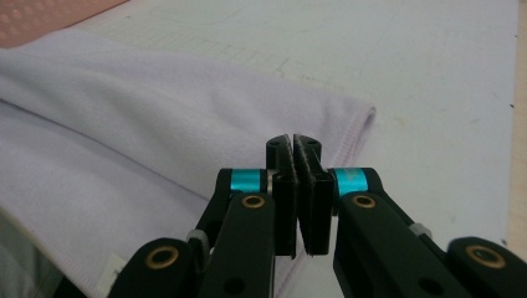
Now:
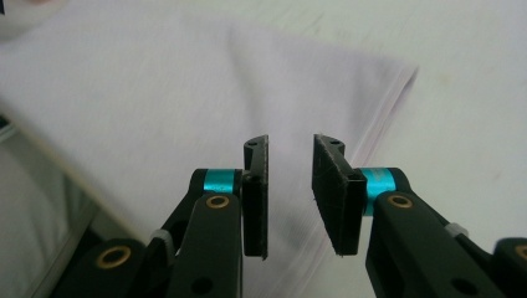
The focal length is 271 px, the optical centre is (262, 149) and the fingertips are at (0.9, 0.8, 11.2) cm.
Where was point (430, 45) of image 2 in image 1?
[387, 86]
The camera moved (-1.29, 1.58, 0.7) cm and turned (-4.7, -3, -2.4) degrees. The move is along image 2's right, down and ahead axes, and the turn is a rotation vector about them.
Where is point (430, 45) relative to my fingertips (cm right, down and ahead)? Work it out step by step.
Match in image 1: (387, 86)
Lens distortion: small
Without the rotation = (387, 86) rotated by (4.7, 3, 2.4) degrees = (411, 66)
Disparity in y = 66 - 45 = 21 px
Pixels from centre = 66 - 149 = -83 px
Depth = (focal length · move down - pixels from centre · move ahead) / disparity = (271 · 1.58 - (-83) · 0.7) / 21 = (428.18 - (-58.1)) / 21 = 486.28 / 21 = 23.2 cm
Right of the camera ≈ 14.6 cm
Down from the camera ≈ -9.0 cm
From the fingertips = (right, down, depth) - fingertips = (14.6, -9.0, 23.2) - (0.9, 0.8, 11.2) = (13.7, -9.8, 12.0) cm
If I closed now, would that point be between the fingertips? no
